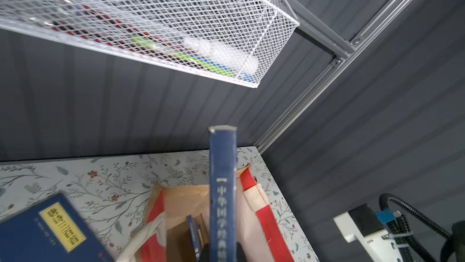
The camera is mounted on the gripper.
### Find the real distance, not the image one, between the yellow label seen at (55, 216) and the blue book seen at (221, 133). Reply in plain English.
The blue book seen at (221, 133) lies at a distance from the yellow label seen at (55, 216) of about 460 mm.

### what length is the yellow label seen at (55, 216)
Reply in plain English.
In the real world, the longest dimension of the yellow label seen at (55, 216) is about 92 mm.

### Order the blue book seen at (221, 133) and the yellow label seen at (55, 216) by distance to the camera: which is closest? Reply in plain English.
Depth-wise, of the blue book seen at (221, 133) and the yellow label seen at (55, 216), the nearer is the blue book.

